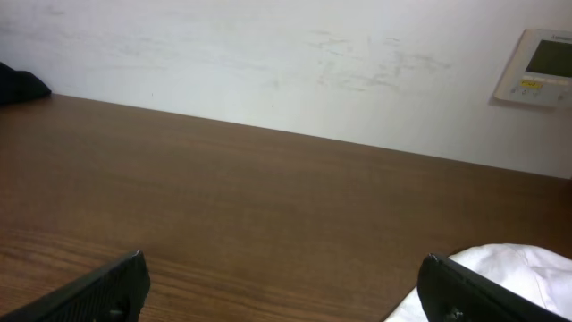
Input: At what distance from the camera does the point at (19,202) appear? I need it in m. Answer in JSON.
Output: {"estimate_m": 0.348}
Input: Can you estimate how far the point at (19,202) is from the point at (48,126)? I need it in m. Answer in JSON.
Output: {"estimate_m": 0.236}
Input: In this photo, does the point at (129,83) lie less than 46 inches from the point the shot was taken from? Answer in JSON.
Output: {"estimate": true}
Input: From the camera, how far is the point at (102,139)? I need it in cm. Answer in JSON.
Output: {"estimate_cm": 50.9}
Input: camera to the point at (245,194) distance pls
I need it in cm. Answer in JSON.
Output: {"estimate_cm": 41.6}
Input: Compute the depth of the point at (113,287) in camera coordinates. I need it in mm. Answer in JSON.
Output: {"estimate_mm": 76}
